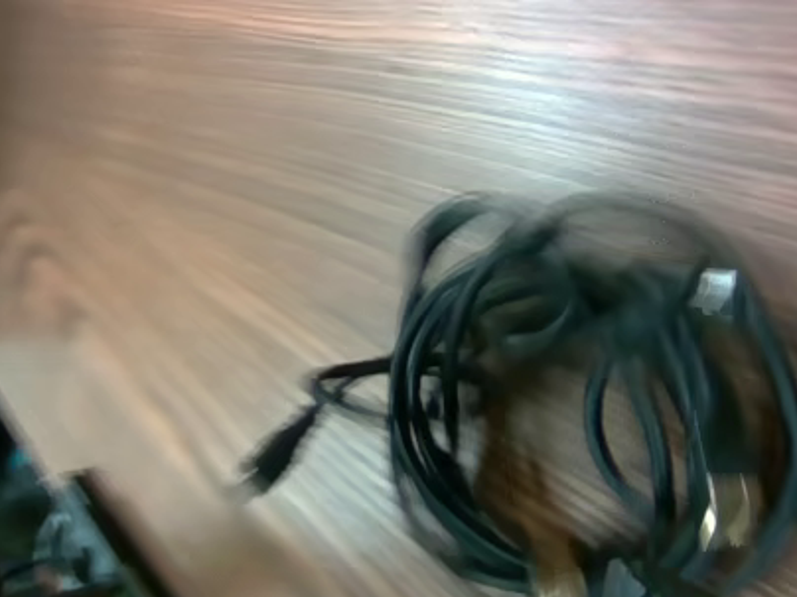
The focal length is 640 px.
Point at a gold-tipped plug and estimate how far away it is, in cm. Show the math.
Pixel: (730, 523)
Opposite edges: (729, 475), (729, 546)
Size in the image = 546 - 475 = 71 px
Physical size ≈ 2.1 cm
Distance from the camera = focal length * physical size / size in the image = 640 * 2.1 / 71 = 18.9 cm
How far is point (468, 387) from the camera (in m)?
0.26
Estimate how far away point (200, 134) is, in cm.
40.4
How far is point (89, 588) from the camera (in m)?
0.43
